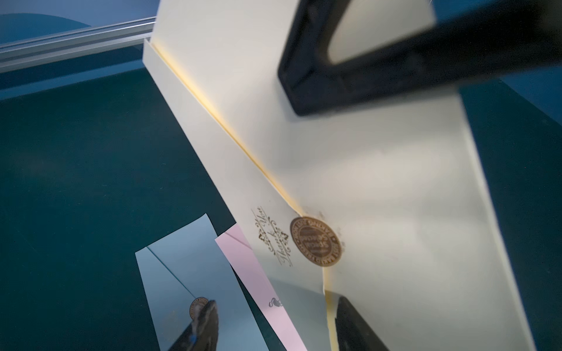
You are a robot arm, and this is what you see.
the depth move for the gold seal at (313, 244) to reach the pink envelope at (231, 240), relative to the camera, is farther
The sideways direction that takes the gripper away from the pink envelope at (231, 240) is right.
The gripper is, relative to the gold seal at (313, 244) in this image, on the left.
